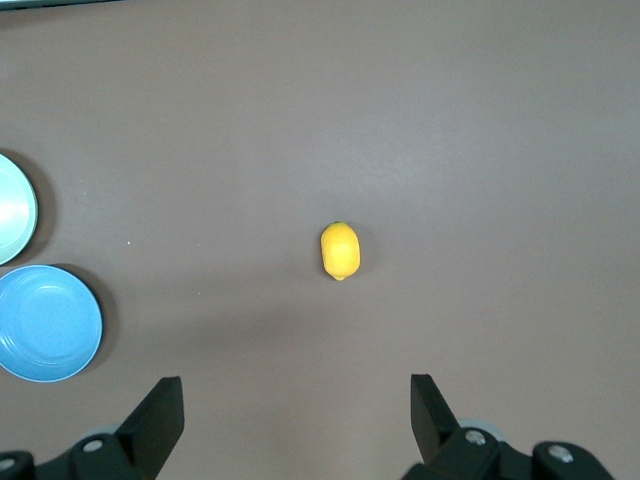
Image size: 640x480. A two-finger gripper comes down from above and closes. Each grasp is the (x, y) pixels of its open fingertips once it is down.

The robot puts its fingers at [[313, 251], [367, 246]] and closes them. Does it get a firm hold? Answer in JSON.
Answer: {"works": true}

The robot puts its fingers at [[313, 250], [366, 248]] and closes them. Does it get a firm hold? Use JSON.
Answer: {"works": true}

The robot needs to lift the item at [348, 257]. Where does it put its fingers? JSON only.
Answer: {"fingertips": [[315, 251], [365, 249]]}

